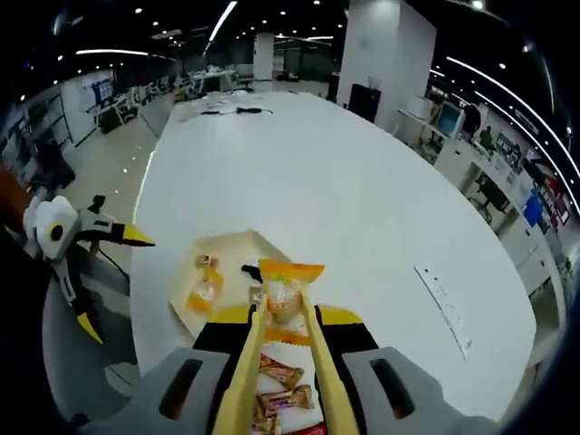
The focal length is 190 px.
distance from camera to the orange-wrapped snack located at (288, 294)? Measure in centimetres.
approx. 12.4cm

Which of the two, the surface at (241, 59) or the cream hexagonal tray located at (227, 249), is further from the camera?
the surface at (241, 59)

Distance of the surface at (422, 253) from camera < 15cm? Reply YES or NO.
NO

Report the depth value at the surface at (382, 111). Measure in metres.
approx. 2.106m

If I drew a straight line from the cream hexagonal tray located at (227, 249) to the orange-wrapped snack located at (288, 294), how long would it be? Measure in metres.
approx. 0.242m

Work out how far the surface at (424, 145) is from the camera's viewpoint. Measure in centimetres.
approx. 237.3cm

